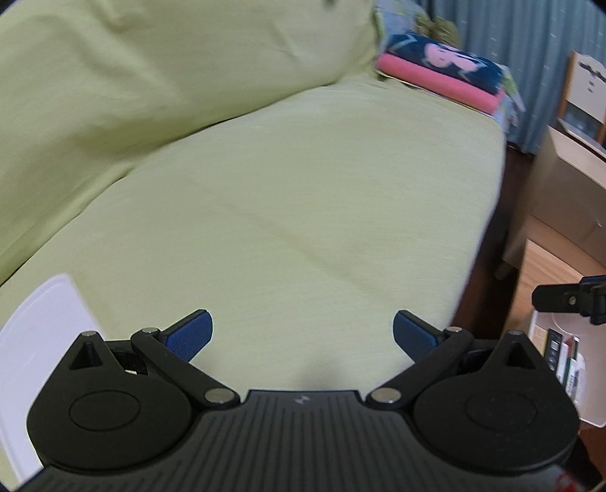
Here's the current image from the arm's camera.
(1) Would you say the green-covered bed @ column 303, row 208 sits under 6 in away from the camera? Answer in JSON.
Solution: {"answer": false}
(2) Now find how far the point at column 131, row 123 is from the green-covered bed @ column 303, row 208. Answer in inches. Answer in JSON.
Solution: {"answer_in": 14.8}
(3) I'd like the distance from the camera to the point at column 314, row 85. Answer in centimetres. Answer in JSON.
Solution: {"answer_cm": 77.3}
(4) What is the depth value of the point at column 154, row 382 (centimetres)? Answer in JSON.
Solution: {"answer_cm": 6.1}
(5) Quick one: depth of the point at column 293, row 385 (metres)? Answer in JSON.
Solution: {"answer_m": 0.230}
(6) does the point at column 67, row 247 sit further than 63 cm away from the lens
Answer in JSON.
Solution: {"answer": false}
